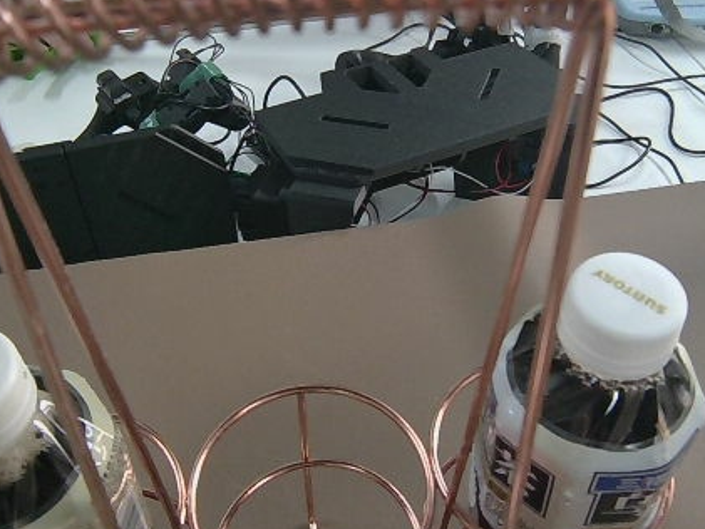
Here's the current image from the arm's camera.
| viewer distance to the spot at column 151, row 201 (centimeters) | 56.2 |
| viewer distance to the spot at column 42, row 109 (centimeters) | 80.9 |
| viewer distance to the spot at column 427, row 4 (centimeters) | 12.6 |
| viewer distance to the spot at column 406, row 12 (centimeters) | 12.7 |
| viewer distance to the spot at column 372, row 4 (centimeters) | 12.4 |
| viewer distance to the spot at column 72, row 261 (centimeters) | 57.3 |
